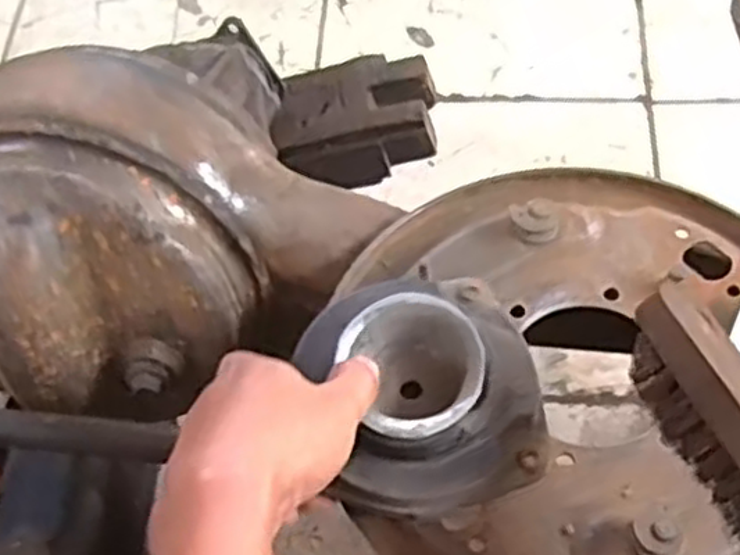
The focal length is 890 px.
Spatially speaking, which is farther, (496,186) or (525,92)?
(525,92)

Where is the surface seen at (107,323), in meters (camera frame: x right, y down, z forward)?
(-0.160, 0.030, 0.558)

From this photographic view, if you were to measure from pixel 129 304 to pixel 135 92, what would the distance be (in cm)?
12.4

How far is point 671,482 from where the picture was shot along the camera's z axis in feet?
1.446

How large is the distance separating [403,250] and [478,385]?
0.485 ft

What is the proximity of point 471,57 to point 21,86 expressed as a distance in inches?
26.86

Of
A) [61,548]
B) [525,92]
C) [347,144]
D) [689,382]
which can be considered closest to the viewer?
[689,382]

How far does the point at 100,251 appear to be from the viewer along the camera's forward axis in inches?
20.79

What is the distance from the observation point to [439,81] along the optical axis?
109.7 cm

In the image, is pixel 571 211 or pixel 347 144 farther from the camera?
pixel 347 144

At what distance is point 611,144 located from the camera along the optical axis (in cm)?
103.7

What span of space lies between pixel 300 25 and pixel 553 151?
0.358 m

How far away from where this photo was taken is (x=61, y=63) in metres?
0.547

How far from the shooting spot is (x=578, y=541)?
43.1 centimetres

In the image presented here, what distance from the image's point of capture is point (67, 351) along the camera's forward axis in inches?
21.53

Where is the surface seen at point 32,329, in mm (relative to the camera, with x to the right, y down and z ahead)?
(-193, 31, 524)

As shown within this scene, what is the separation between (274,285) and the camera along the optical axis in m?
0.580

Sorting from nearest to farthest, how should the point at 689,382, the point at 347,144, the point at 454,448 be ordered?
the point at 689,382
the point at 454,448
the point at 347,144

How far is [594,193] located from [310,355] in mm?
233

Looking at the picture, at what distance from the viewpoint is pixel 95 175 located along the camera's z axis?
1.715 ft

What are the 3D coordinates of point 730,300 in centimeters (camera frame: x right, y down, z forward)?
(20.9, 1.4, 50.8)

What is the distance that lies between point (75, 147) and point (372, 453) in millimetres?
251
